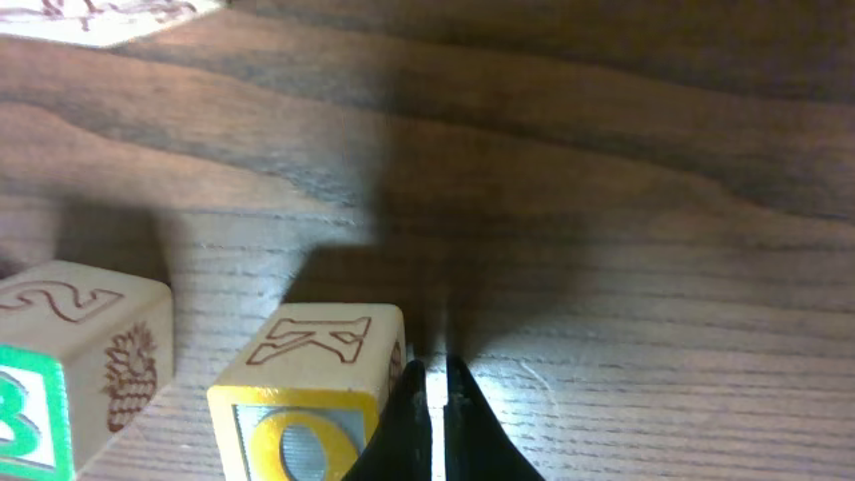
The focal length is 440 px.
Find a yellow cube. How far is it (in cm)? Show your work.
Pixel: (298, 394)
Endpoints: (209, 392), (389, 392)
Apparent size = 389 - 209 = 180 px
Actual size: about 3.3 cm
Depth = focal length * actual size / apparent size = 440 * 3.3 / 180 = 8.1 cm
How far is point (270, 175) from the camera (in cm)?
9.1
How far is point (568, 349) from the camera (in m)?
0.097
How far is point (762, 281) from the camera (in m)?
0.089
